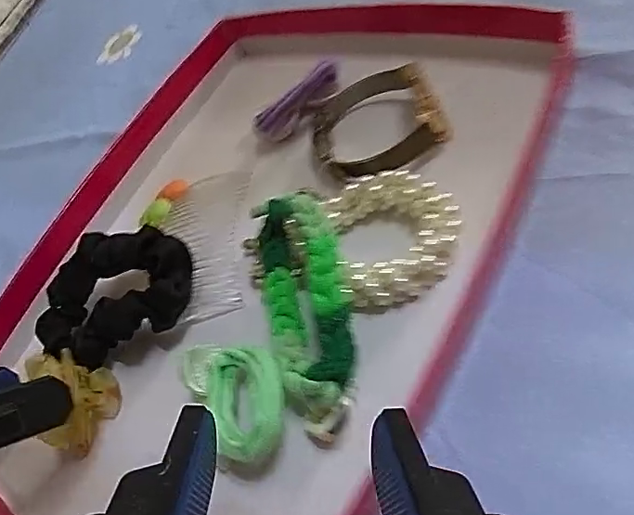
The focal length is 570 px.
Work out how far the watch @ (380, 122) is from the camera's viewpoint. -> Estimated at 254 millimetres.
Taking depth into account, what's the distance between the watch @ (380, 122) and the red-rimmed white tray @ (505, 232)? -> Best guess: 97 millimetres.
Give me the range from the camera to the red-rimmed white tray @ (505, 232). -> Close to 181 millimetres.
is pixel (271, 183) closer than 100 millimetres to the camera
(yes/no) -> no
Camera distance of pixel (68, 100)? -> 417 millimetres.
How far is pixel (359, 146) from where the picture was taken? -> 252 millimetres, roughly.
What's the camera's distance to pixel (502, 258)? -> Its depth is about 190 millimetres.
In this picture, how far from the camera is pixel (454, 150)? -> Somewhere near 227 millimetres.
